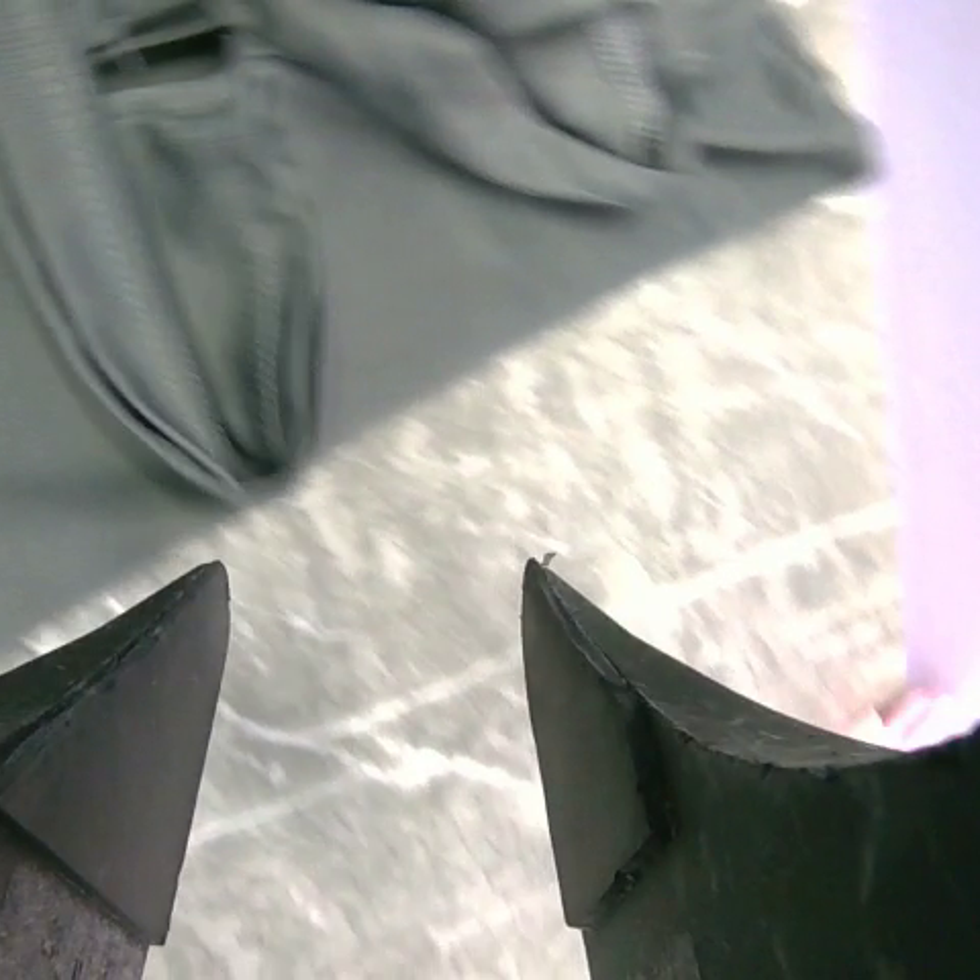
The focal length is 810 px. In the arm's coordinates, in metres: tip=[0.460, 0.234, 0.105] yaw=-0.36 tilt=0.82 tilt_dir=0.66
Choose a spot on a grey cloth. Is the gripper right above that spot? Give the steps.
Grey cloth: pixel (27, 284)
Spot straight below the gripper: (239, 503)
Error right in the image: about -0.048 m
Error up in the image: about 0.057 m
Image right, in the arm's axes = (cos(yaw), sin(yaw)) = (cos(-0.36), sin(-0.36)) = (0.936, -0.352)
Image up, in the arm's axes = (-sin(yaw), cos(yaw)) = (0.352, 0.936)
Move = error right * image right + error up * image up = -0.048 * (0.936, -0.352) + 0.057 * (0.352, 0.936) = (-0.025, 0.070) m
Goal = tip + move = (0.460, 0.234) + (-0.025, 0.070) = (0.435, 0.304) m
Distance to move = sqrt((-0.025)^2 + 0.070^2) = 0.074 m
Lined up (within 0.02 m)? 0.074 >= 0.02, so no
